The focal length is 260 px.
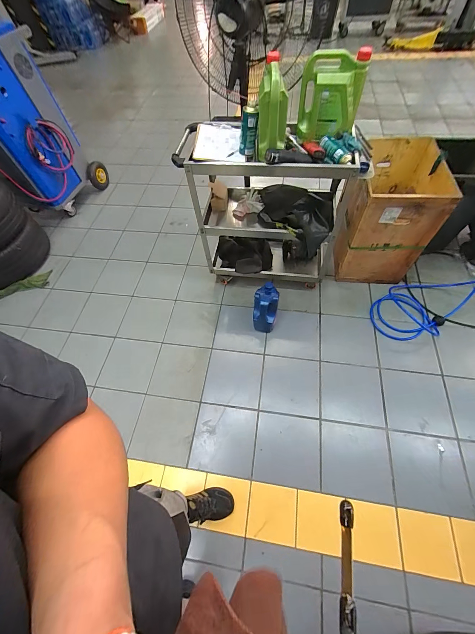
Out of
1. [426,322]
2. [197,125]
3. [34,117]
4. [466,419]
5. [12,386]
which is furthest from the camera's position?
[34,117]

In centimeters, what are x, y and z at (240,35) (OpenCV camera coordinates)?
(1.0, -112.4, 104.4)

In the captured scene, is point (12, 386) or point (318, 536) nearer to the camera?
point (12, 386)

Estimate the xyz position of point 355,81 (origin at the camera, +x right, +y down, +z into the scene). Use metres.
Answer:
(0.441, -0.882, 0.980)

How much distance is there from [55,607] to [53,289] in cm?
218.8

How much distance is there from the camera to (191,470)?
1247 millimetres

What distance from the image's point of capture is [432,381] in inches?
56.65

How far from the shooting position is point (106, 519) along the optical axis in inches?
7.24

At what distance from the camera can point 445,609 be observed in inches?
40.80

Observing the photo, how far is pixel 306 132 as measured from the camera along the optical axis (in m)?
1.121

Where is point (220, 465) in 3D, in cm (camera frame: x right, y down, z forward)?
(-8.2, 71.3, 125.8)

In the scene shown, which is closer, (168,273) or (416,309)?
(416,309)

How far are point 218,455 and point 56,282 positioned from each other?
1.729 m

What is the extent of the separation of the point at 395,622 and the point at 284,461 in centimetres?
66.0

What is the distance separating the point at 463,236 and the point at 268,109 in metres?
1.809

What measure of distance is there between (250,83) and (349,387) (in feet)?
5.615

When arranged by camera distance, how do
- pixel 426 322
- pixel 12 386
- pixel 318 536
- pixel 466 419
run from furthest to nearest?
1. pixel 426 322
2. pixel 466 419
3. pixel 318 536
4. pixel 12 386

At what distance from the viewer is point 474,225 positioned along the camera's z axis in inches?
72.36

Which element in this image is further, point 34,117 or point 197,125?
point 34,117

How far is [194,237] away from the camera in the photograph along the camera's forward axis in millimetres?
2040

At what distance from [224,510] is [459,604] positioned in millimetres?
1006

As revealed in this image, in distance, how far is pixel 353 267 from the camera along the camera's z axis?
1641mm

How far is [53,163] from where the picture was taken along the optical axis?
77.49 inches
